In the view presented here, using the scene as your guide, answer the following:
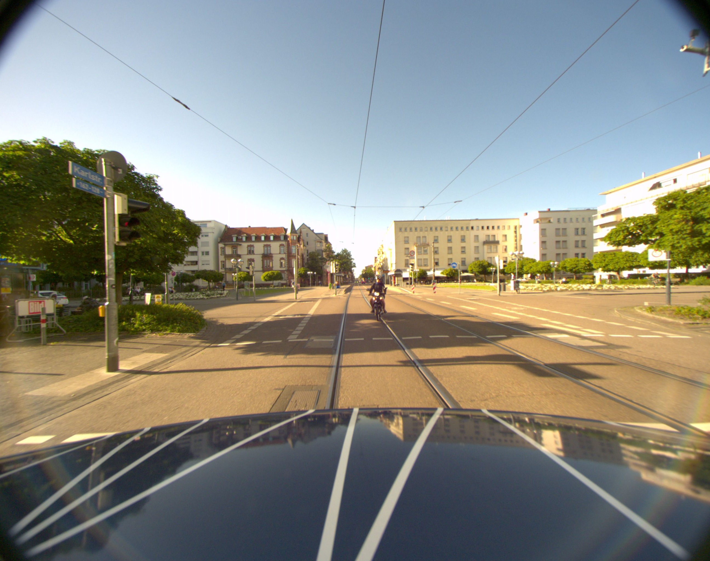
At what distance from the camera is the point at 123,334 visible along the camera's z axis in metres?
7.61

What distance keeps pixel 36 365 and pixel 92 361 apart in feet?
2.89

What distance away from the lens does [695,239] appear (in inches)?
346

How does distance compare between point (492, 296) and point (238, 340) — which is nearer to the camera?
point (238, 340)

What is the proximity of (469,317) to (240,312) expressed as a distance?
1212cm

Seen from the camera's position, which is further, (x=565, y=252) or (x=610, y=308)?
(x=565, y=252)

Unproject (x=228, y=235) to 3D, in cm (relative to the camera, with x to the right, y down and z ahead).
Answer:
(-3854, -1433, 7491)

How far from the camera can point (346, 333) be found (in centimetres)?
789

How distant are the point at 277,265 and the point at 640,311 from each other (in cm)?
7217

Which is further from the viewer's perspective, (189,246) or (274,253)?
(274,253)

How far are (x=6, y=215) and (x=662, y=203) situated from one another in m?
20.2

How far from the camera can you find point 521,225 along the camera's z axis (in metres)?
71.8

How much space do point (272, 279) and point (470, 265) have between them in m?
53.1

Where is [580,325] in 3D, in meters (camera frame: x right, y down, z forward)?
(7.48, 1.39, 8.33)

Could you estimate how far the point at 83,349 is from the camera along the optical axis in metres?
6.24

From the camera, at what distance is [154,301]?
1173cm

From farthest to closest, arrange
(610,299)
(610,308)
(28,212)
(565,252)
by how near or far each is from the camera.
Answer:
(565,252) → (610,299) → (610,308) → (28,212)

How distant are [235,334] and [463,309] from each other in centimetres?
1030

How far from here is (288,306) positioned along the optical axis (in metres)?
17.1

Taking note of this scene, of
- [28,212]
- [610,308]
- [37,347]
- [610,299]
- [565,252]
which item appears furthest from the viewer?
[565,252]

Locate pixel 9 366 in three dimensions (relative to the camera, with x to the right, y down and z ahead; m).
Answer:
(-7.13, 1.70, 5.12)

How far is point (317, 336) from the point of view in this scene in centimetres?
751

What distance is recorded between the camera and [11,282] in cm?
1059
